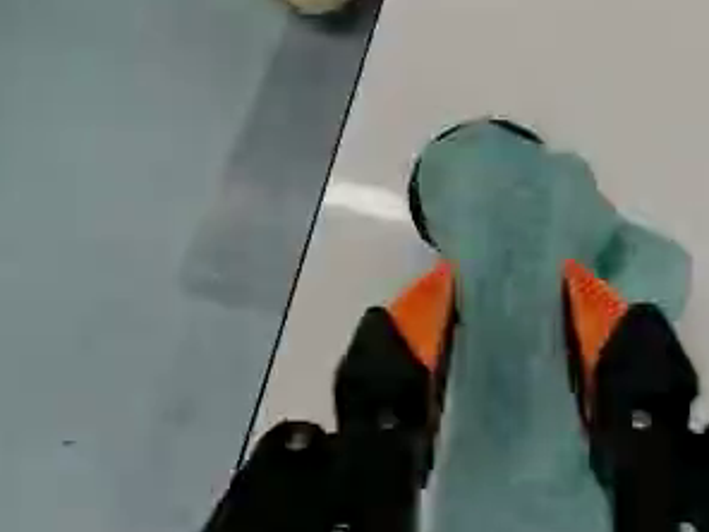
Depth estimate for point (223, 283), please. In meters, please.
1.248 meters
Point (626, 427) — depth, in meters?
0.120 meters
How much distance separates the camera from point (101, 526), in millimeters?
1231 millimeters
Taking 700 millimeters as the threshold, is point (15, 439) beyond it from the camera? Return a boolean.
true
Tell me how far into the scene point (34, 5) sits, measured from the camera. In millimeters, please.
1588 millimeters
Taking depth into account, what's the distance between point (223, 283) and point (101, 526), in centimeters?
46.3 centimeters
